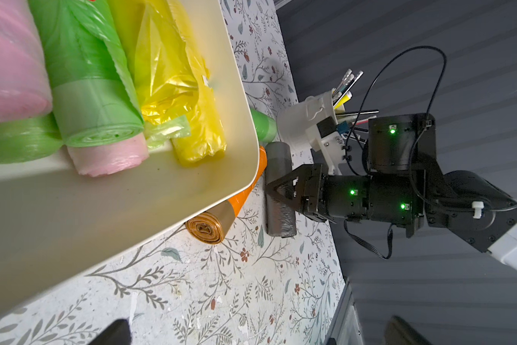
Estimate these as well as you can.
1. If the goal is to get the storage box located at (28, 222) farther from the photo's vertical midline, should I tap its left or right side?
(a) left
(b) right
(b) right
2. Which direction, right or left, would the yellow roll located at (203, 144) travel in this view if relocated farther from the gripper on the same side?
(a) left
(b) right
(a) left
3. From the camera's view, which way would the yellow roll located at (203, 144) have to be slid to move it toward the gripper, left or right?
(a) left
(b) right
(b) right
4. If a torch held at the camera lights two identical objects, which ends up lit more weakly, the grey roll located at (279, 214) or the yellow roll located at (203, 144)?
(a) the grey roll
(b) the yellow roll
(a) the grey roll
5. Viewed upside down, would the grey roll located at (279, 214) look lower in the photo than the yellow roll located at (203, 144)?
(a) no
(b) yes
(a) no
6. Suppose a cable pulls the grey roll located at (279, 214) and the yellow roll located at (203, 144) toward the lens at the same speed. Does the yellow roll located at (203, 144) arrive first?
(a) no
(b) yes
(b) yes
